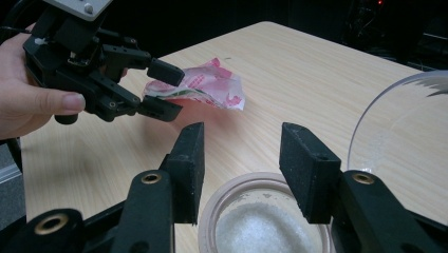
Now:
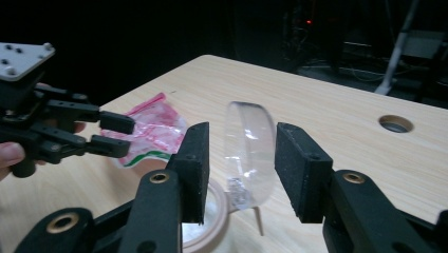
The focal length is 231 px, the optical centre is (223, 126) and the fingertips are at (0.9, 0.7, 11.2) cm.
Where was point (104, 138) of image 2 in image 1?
[157, 100]
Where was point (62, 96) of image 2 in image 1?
[115, 39]
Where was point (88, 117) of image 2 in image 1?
[137, 64]
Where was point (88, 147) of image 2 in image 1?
[141, 107]
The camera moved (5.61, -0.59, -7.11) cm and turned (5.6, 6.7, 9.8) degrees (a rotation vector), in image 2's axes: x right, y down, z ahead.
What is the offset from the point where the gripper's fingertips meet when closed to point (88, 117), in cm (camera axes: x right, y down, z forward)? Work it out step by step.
Match in image 1: (137, 64)
Lens distortion: small, but the parallax is too slight for a reliable depth
Estimated depth ≈ 27.0 cm
Right of the camera ≈ -16.0 cm
Down from the camera ≈ -1.0 cm
Offset = (right, down, depth) - fingertips = (-16.0, -1.0, 27.0) - (0.9, 0.7, 11.2) = (-16.9, -1.7, 15.8) cm
Is that point where the fingertips would close? no
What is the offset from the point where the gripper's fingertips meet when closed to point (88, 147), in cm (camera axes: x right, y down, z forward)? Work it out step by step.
Match in image 1: (141, 107)
Lens distortion: small, but the parallax is too slight for a reliable depth
Estimated depth ≈ 23.5 cm
Right of the camera ≈ -13.9 cm
Down from the camera ≈ 2.1 cm
Offset = (right, down, depth) - fingertips = (-13.9, 2.1, 23.5) - (0.9, 0.7, 11.2) = (-14.8, 1.4, 12.3) cm
Is that point where the fingertips would close? no
